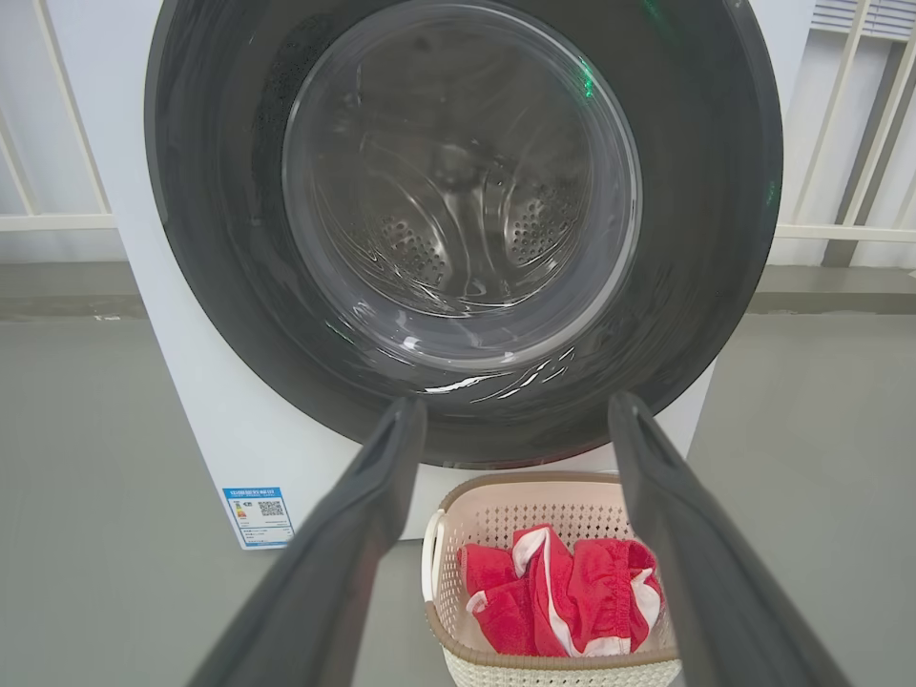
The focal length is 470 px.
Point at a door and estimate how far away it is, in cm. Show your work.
Position in the image: (697, 239)
Opposite edges: (165, 234), (773, 234)
Size in pixels = 773 - 165 = 608 px
Real size: about 52.6 cm
Distance from the camera = focal length * real size / size in pixels = 470 * 52.6 / 608 = 40.7 cm
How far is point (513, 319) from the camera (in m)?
0.528
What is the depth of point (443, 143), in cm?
44.5
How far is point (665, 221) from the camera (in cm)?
43.7
